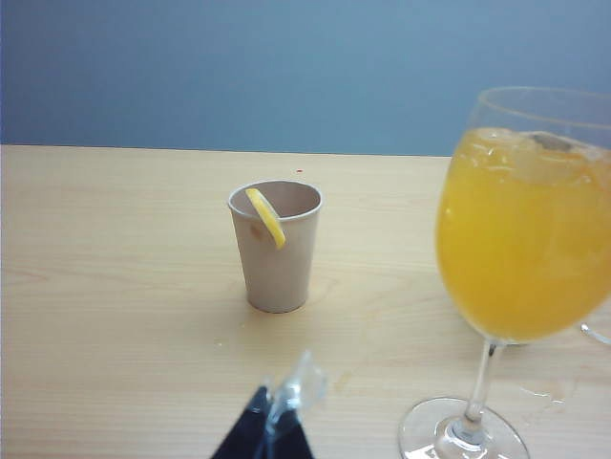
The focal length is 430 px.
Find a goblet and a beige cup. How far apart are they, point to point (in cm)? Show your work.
Goblet: at (520, 239), depth ~ 15.4 cm
Beige cup: at (277, 273), depth ~ 33.5 cm
Difference in the image plane ~ 10.6 cm
Depth difference = 33.5 - 15.4 = 18.1 cm
Distance = sqrt(difference in the image plane**2 + depth difference**2) = sqrt(10.6**2 + 18.1**2) = 21.0 cm
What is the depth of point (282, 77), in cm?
67.5
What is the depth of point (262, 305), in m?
0.359
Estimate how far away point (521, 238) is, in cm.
15.4
